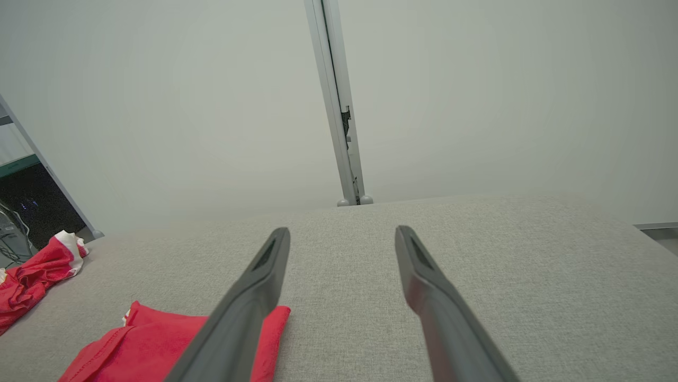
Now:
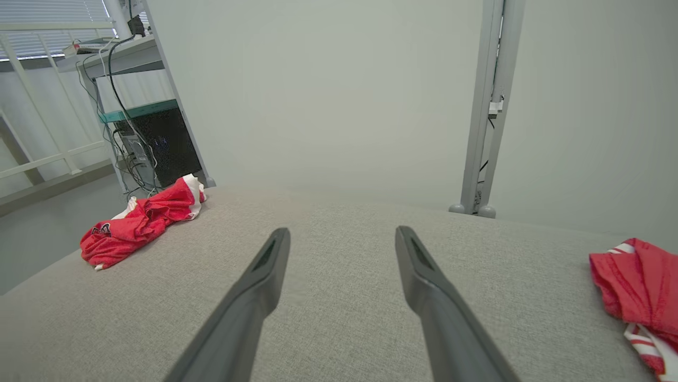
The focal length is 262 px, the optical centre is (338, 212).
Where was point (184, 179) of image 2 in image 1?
[56, 237]
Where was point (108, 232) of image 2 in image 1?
out of view
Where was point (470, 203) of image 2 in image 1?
[351, 196]
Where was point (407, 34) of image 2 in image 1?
[258, 65]
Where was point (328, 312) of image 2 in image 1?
[210, 313]
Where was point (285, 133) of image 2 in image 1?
[169, 168]
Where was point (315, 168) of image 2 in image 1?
[209, 196]
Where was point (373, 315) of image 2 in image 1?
hidden
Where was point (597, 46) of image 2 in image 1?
[400, 59]
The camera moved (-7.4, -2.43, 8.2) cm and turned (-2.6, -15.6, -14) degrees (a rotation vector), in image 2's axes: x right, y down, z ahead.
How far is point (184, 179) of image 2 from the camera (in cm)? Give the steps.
Same point in image 1: (56, 237)
Lens distortion: too large to triangulate
Depth: about 46.8 cm
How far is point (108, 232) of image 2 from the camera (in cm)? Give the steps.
Same point in image 1: out of view, so can't triangulate
Depth: about 39.1 cm
